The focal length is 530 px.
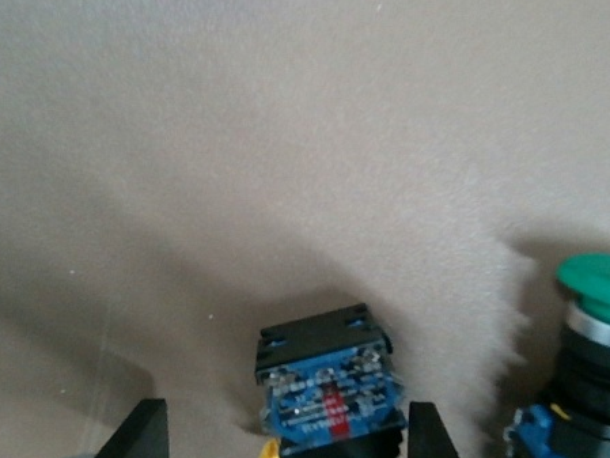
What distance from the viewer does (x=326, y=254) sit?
0.496 ft

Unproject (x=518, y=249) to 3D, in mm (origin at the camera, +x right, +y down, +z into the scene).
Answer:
(63, 6, 154)

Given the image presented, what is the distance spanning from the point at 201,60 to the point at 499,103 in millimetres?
82

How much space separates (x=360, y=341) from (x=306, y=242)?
0.03m

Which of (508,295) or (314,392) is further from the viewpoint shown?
(508,295)

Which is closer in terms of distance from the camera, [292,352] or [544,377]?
[292,352]

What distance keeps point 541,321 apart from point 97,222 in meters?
0.13

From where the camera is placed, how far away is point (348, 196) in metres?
0.15

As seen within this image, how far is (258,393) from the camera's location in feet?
0.52

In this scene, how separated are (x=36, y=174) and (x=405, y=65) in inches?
4.08

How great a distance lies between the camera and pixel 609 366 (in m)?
0.13

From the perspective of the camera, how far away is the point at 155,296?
151 millimetres

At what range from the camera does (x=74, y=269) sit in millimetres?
148

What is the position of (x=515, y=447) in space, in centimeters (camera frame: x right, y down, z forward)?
(6.5, 6.8, 15.9)

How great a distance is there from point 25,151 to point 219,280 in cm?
6.2

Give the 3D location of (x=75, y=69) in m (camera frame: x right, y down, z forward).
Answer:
(-0.059, -0.041, 0.139)

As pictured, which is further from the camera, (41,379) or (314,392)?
(41,379)

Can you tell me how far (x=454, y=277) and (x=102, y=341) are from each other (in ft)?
0.34

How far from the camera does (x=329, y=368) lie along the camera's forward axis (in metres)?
0.13

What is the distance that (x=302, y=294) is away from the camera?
0.15 meters

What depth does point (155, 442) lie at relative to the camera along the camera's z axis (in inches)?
5.66
